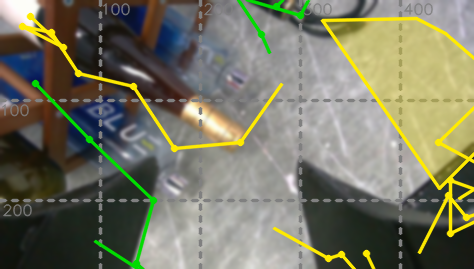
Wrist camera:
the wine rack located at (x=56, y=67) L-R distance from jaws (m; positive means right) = -0.142
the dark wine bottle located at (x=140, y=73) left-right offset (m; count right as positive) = -0.089
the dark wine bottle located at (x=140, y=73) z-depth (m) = 0.235
